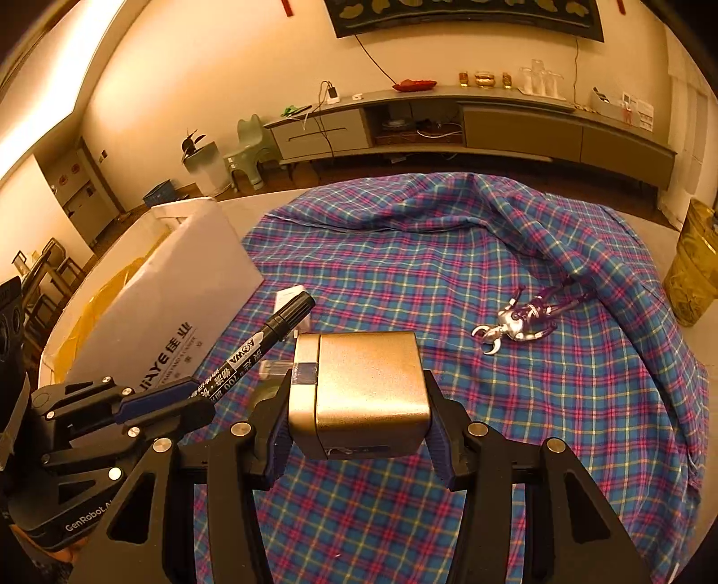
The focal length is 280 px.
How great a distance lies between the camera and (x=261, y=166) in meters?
1.867

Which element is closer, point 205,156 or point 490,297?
point 490,297

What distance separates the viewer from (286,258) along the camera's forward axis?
32.4 centimetres

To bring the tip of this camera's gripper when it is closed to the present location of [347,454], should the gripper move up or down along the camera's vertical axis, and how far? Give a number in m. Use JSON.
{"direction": "down", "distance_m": 0.024}

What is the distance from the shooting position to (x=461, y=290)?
0.235m

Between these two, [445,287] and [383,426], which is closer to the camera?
[383,426]

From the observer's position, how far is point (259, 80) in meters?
1.380

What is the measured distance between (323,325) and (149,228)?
34.9 cm

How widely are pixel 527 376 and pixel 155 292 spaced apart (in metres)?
0.322

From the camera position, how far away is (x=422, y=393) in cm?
9.3

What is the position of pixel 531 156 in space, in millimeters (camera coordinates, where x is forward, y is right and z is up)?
(971, 817, 703)

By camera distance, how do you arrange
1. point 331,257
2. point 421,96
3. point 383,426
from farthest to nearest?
point 421,96
point 331,257
point 383,426

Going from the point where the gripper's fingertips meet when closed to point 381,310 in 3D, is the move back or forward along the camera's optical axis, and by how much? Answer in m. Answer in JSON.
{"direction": "forward", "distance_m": 0.122}

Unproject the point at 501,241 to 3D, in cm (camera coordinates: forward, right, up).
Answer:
(24.5, 14.3, 6.4)

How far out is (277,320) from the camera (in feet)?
0.560

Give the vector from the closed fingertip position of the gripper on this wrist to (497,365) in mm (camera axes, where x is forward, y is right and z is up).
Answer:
(52, 102, -7)

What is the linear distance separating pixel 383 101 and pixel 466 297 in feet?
4.240

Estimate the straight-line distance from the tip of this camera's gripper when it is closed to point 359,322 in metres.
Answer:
0.122

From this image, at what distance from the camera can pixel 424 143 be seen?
120.8cm

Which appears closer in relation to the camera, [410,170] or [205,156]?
[410,170]

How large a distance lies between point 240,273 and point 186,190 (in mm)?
3262

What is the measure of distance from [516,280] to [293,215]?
0.287m

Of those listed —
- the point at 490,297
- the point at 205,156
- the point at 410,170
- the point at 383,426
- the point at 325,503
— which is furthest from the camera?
the point at 205,156

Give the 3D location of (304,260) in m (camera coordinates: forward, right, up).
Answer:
(0.309, -0.060, 0.052)

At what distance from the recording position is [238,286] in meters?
0.294

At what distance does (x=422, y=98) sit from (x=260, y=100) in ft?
4.180

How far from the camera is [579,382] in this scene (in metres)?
0.152
